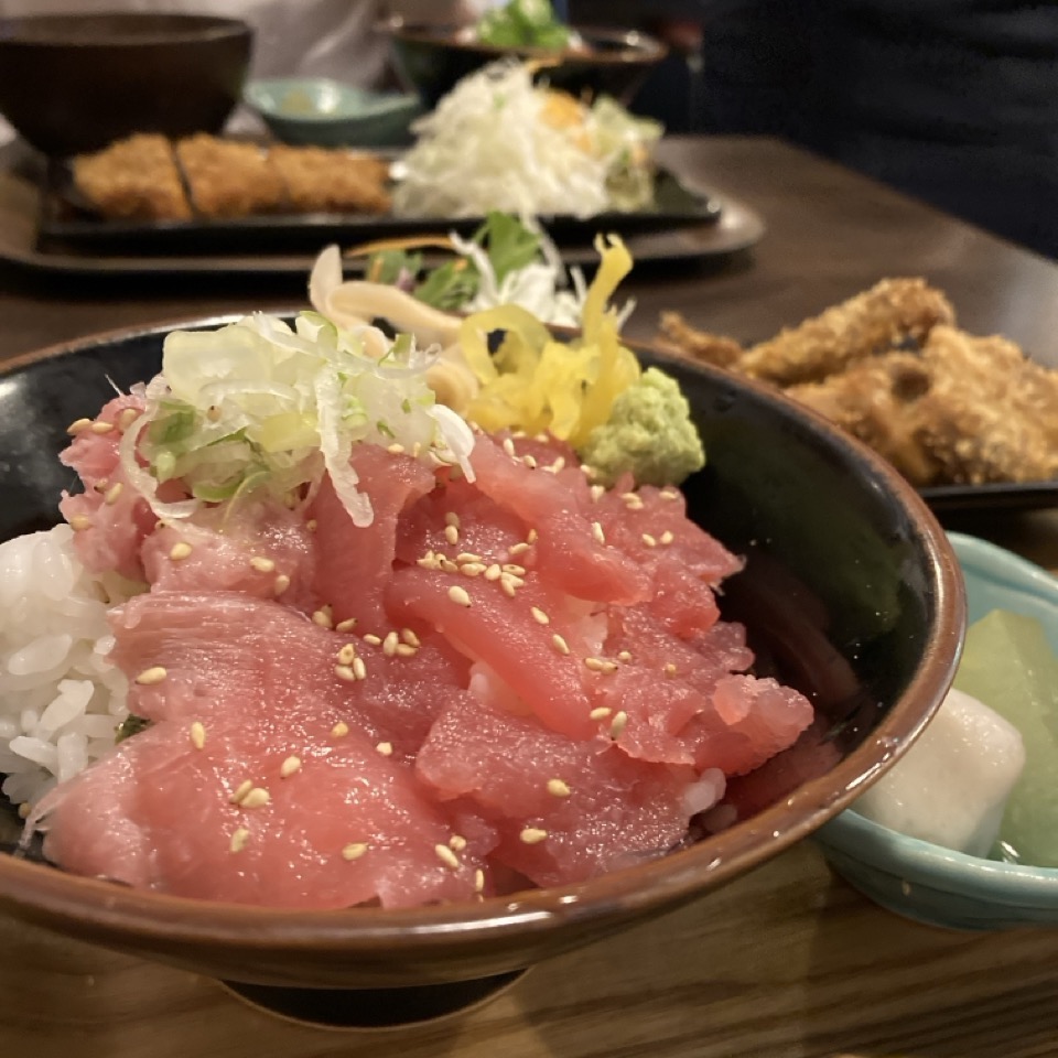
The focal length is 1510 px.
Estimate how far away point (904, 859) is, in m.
0.385
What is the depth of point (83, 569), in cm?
38.6
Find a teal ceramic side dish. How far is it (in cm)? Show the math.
Location: (333, 112)
Endpoints: (245, 101), (410, 121)
Span in the image = √((410 - 245)² + (121 - 101)²) = 166 px
Actual span ≈ 8.6 cm
Distance = focal length × actual span / span in the image = 1510 × 8.6 / 166 = 78.2 cm
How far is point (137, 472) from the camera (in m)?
0.377
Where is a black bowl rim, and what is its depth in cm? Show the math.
Location: (616, 56)
Endpoints: (376, 30), (667, 52)
Span in the image = √((667 - 376)² + (52 - 30)²) = 292 px
Actual span ≈ 15.4 cm
Distance = focal length × actual span / span in the image = 1510 × 15.4 / 292 = 79.6 cm
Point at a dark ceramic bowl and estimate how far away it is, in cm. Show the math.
Location: (563, 68)
Endpoints: (393, 55), (656, 64)
Span in the image = √((656 - 393)² + (64 - 55)²) = 263 px
Actual span ≈ 13.4 cm
Distance = focal length × actual span / span in the image = 1510 × 13.4 / 263 = 76.9 cm
